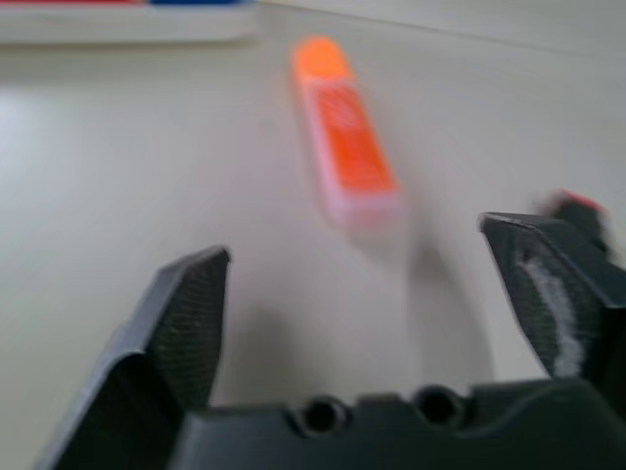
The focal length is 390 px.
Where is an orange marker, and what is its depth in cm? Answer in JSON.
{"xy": [359, 188], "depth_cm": 13.0}
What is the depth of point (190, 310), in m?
0.08
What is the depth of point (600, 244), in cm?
12.5
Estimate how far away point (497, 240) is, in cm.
9.3
